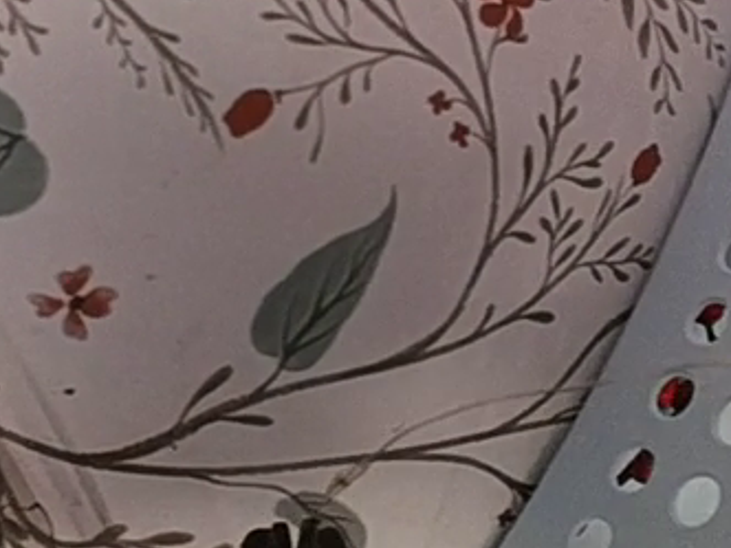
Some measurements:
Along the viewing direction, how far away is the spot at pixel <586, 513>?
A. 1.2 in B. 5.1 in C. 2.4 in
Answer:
B
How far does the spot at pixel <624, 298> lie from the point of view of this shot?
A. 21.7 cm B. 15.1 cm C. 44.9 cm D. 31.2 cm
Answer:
B
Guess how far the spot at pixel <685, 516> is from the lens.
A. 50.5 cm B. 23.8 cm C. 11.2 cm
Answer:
C
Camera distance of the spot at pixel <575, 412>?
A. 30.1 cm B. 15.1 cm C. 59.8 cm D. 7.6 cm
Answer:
B
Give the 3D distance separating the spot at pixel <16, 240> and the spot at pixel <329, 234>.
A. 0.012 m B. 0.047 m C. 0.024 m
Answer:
B
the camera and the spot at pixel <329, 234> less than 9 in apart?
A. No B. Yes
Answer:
B
